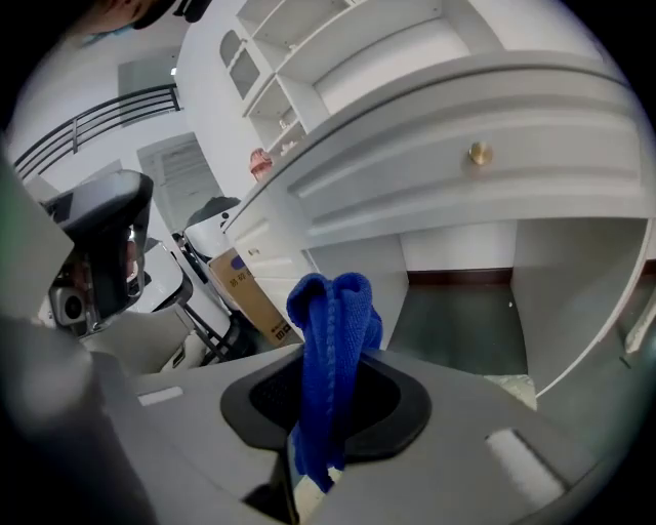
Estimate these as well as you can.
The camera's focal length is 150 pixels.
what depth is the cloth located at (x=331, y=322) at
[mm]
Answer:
80 millimeters.
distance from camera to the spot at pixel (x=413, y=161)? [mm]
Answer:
129 millimeters.
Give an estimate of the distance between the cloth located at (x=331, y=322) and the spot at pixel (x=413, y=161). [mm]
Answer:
169 millimeters.
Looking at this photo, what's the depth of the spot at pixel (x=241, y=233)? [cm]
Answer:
44.8 centimeters.
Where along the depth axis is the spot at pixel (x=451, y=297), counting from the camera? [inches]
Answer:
26.9 inches.
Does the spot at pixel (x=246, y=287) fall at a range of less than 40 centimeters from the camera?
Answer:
No.
